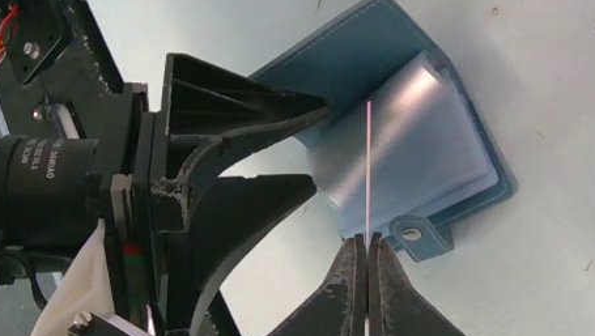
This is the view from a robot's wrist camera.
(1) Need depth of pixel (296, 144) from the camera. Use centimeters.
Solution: 36.7
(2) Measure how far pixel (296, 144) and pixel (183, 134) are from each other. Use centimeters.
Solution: 12.5
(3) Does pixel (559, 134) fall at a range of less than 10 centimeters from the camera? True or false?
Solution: false
